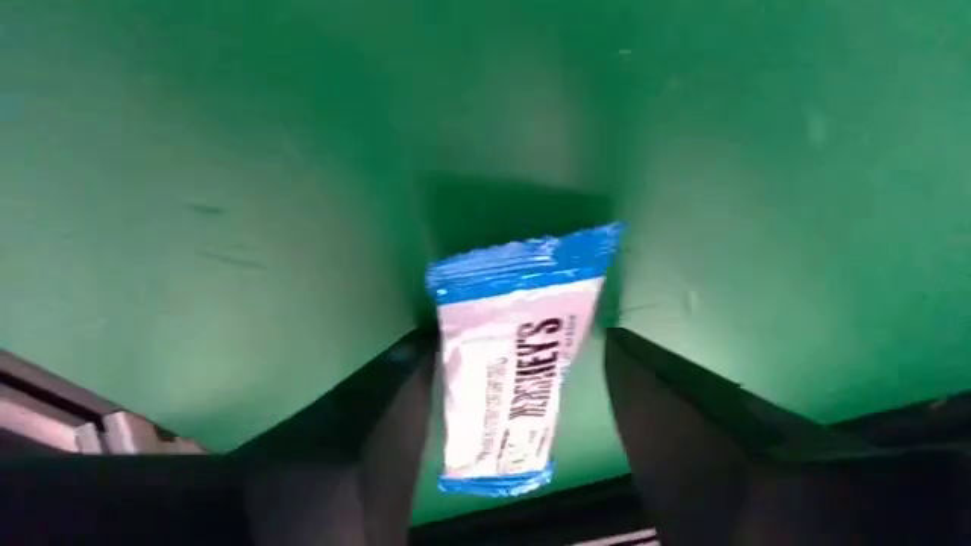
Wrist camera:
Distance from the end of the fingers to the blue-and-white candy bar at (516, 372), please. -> It measures 0.3 inches.
